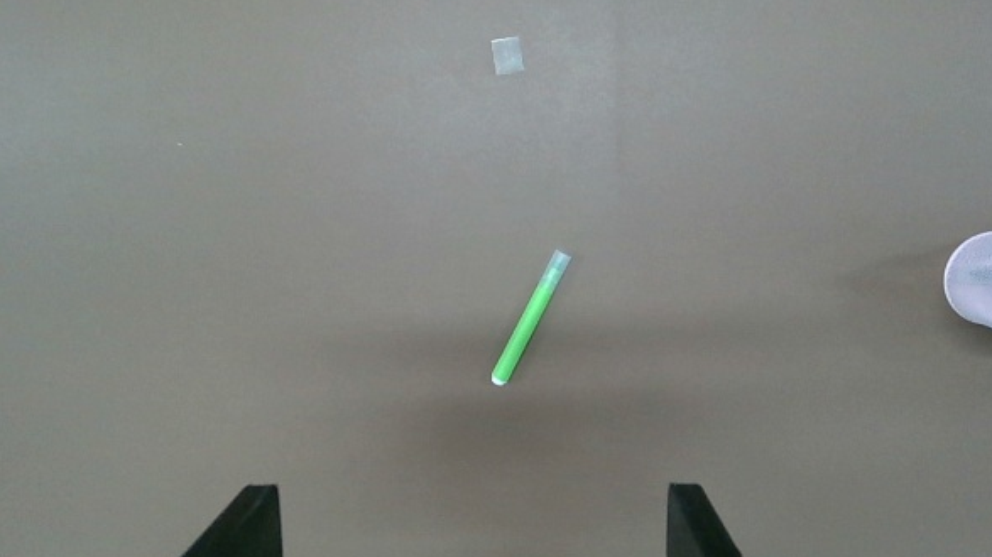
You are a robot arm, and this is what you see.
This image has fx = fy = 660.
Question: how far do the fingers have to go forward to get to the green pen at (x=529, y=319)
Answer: That'd be 41.3 centimetres.

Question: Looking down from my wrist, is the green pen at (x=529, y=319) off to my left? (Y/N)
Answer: N

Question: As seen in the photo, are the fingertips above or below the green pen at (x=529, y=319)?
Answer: The fingertips appear below the green pen at (x=529, y=319) in the photo.

